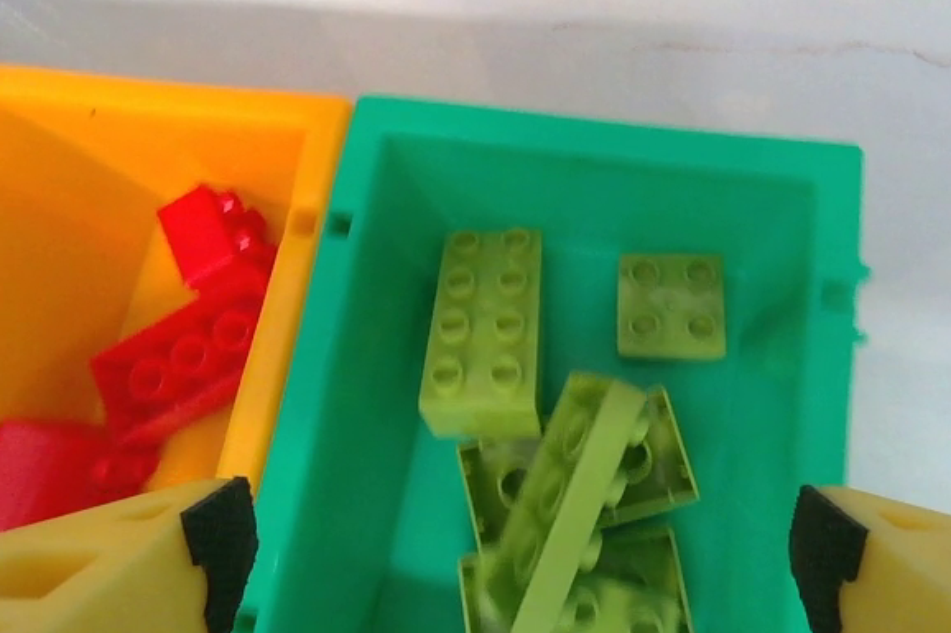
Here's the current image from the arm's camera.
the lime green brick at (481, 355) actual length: 2.4 inches
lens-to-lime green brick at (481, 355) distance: 7.1 inches
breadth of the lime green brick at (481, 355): 1.2 inches
